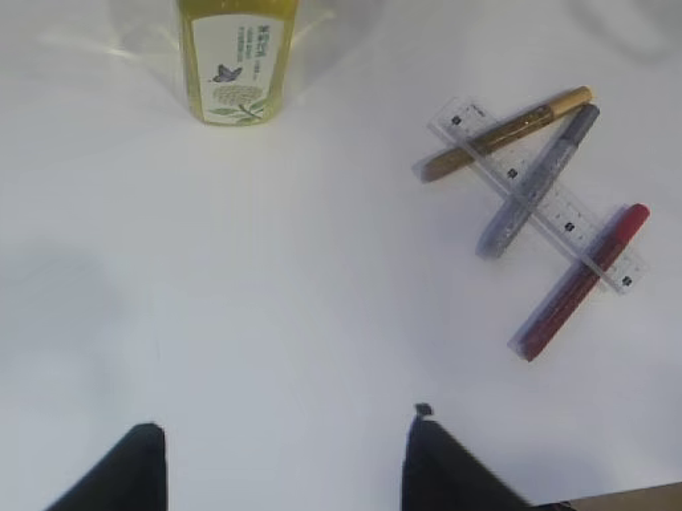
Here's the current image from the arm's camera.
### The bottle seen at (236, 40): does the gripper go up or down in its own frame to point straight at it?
up

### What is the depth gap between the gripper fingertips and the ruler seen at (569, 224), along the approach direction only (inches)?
12.9 in

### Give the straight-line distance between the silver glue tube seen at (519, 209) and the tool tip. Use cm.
36.2 cm

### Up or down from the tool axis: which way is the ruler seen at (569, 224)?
down

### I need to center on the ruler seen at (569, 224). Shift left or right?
right

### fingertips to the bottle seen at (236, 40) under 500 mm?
yep

